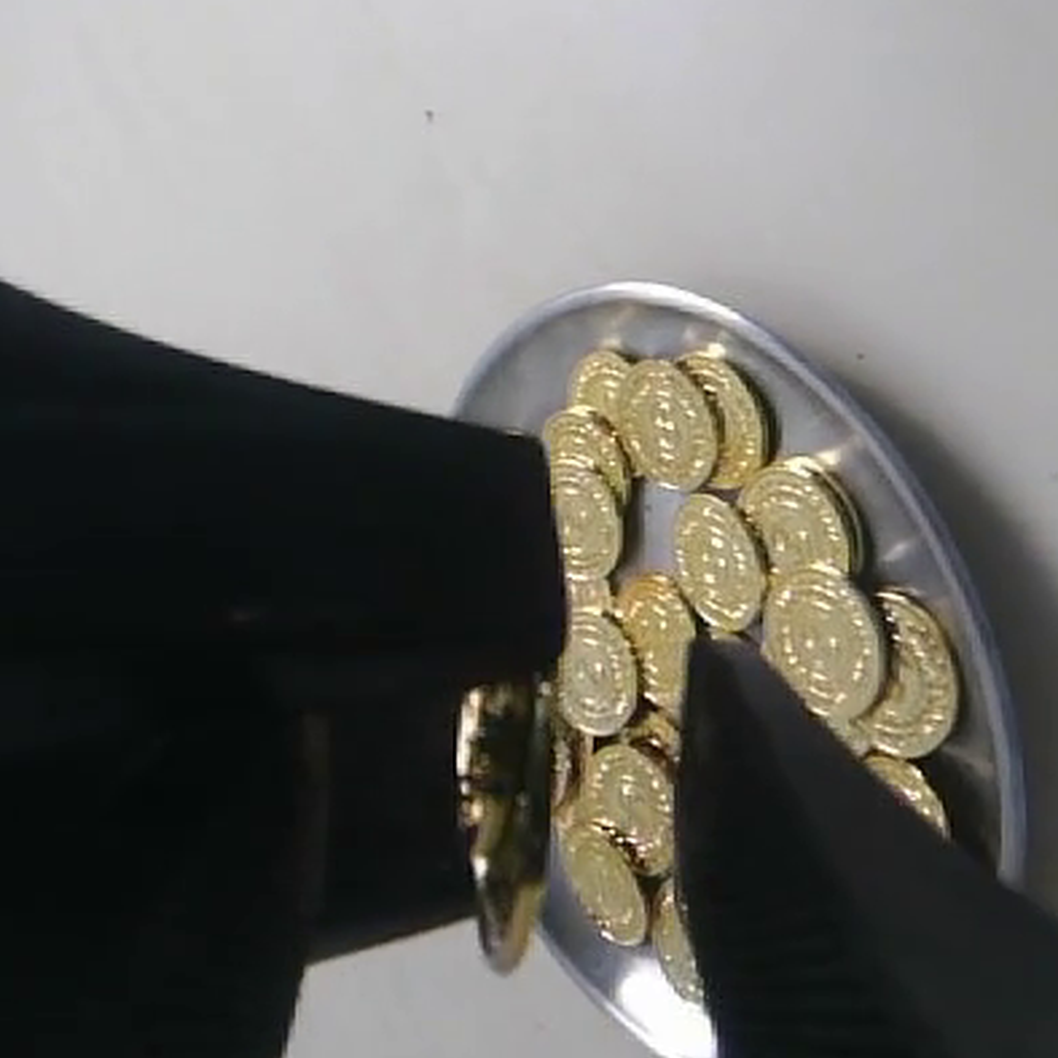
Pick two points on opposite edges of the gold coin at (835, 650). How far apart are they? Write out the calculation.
Real span ≈ 3.4 cm
Opposite edges: (775, 577), (874, 697)
Span in the image = √((874 - 775)² + (697 - 577)²) = 156 px
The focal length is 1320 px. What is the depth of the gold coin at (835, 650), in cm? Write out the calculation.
Depth = focal length × real span / span in the image = 1320 × 3.4 / 156 = 28.8 cm
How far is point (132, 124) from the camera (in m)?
0.589
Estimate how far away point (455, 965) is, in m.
0.452
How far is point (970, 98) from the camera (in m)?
0.256
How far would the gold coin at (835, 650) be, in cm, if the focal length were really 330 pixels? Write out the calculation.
Depth = focal length × real span / span in the image = 330 × 3.4 / 156 = 7.2 cm
